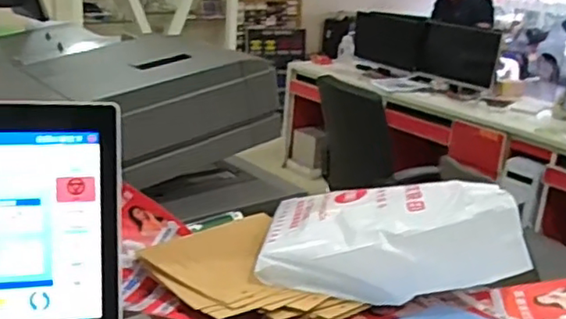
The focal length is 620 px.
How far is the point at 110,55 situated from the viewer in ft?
5.233

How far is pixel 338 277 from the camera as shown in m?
0.910

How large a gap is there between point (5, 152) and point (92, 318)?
18.8 cm

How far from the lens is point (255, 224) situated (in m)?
1.178

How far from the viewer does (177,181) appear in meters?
1.395

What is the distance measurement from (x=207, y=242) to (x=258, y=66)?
379 mm

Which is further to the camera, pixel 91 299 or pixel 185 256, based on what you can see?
pixel 185 256

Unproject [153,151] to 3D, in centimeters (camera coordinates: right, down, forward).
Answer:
(-27.6, -1.7, 131.3)

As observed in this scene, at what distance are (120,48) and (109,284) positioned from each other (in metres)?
1.077

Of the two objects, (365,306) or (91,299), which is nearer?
(91,299)

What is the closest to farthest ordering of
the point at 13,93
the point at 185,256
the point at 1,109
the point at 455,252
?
the point at 1,109 → the point at 455,252 → the point at 185,256 → the point at 13,93

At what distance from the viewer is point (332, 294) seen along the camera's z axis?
0.916 meters

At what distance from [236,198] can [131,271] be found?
39.9 cm

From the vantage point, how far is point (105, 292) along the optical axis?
0.630m

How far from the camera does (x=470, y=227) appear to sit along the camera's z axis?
0.871 metres

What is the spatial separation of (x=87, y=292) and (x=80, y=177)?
11.8cm

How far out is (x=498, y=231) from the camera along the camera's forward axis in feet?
2.850

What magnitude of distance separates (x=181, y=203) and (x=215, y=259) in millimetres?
352

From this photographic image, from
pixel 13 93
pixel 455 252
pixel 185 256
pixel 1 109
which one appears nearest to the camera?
pixel 1 109

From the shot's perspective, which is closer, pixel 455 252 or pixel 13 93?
pixel 455 252

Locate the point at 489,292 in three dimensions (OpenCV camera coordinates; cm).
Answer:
(34.8, 22.4, 105.7)

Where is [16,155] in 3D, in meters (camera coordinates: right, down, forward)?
(-0.263, -0.003, 0.603)

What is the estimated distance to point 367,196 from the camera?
1039 millimetres
